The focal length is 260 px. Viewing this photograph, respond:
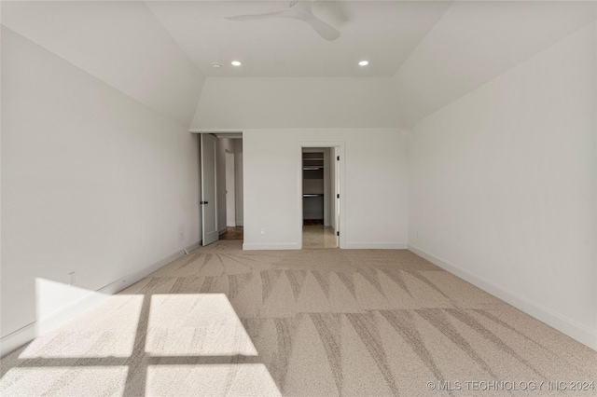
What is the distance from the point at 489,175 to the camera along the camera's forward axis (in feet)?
9.78

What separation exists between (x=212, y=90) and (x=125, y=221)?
259cm

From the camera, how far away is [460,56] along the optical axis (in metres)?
2.97

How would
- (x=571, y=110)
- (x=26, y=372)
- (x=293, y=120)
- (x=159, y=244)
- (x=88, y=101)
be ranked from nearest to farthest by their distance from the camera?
(x=26, y=372) → (x=571, y=110) → (x=88, y=101) → (x=159, y=244) → (x=293, y=120)

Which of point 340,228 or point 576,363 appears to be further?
point 340,228

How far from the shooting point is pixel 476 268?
10.5 feet

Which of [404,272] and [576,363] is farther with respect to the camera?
[404,272]

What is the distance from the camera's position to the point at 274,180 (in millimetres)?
5238

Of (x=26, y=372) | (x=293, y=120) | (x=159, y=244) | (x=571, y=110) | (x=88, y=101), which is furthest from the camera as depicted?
(x=293, y=120)

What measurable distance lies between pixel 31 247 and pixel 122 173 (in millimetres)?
1326

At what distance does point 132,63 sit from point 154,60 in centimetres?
30

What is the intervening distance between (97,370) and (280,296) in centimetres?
165

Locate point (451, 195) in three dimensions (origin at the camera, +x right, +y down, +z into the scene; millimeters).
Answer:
(2250, -48, 3762)

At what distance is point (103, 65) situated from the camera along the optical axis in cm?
270

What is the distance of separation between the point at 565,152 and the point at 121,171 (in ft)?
15.0

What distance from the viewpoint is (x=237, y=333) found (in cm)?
214

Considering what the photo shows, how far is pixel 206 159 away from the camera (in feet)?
18.2

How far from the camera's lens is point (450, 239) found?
148 inches

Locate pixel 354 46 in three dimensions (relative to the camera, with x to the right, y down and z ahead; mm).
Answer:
(723, -1986, 3320)

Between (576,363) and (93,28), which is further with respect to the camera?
(93,28)

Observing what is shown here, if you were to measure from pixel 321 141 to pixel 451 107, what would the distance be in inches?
90.6

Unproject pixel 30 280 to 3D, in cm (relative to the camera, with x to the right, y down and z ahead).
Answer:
(-218, 67, 207)

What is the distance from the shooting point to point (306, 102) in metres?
4.68
